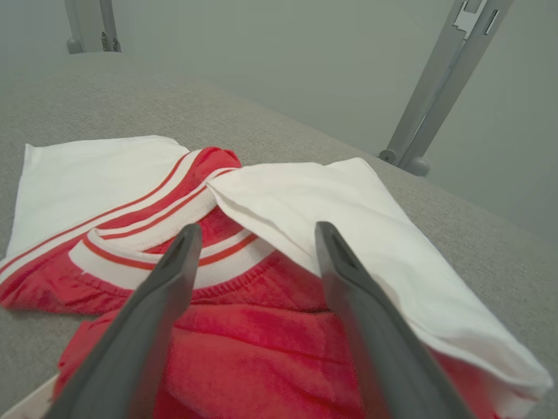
Order point (175,292) and point (72,164) by distance to the camera: which is closest?
point (175,292)
In this picture, how far from the camera is point (344,91)? Use meters. A rough figure will do.
about 0.61 m
Order point (47,321) and point (199,128) by distance to the camera: which is closest?
point (47,321)
Is it the case that point (107,254) lies farther from the camera than point (397,400)? (yes/no)
yes
Distance of point (107,254) relative to point (344,91)? Use meters. A rough figure will do.
about 0.59 m
Give the 3D distance separating point (72,164) and point (47,321). Use meters. A rough figure will do.
about 0.14 m
Find the distance between point (199,128) and point (175,292). Use meters. A rough figure will do.
about 0.26 m
